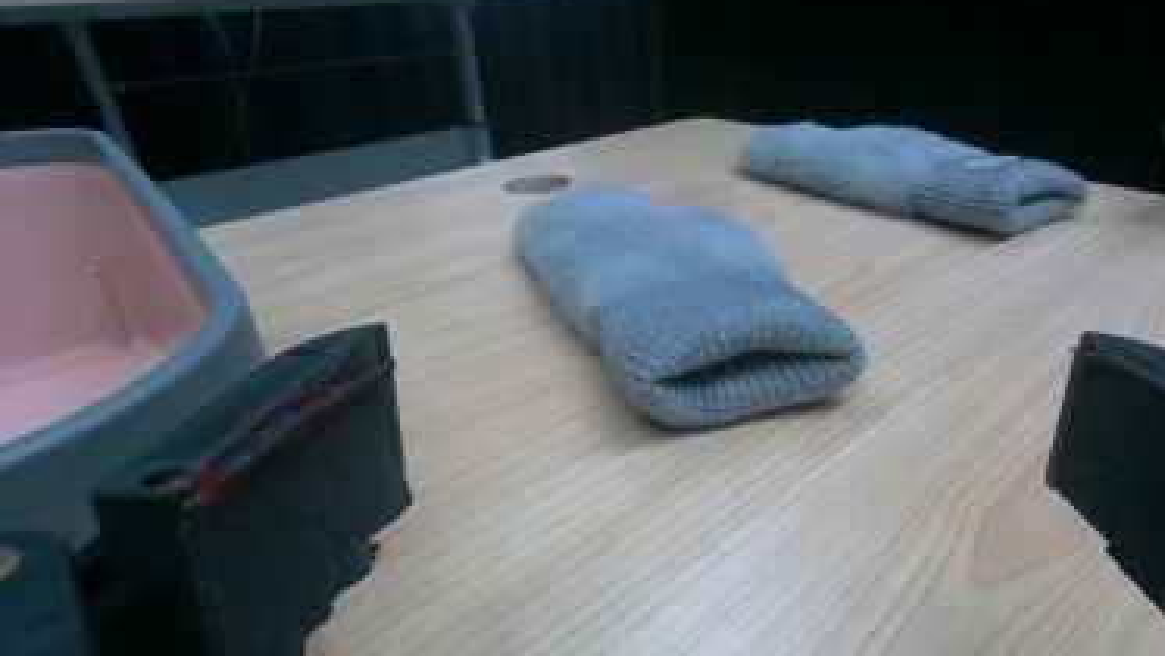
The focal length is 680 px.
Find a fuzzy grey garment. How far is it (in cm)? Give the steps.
Location: (897, 170)
Edges: (749, 144), (1078, 202)
Size in pixels = sqrt((1078 - 749)^2 + (202 - 144)^2) = 334 px
True size ≈ 20.5 cm
Distance from the camera = focal length * true size / size in pixels = 680 * 20.5 / 334 = 41.7 cm
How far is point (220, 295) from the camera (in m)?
0.110
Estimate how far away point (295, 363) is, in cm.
7.3
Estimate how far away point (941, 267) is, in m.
0.331
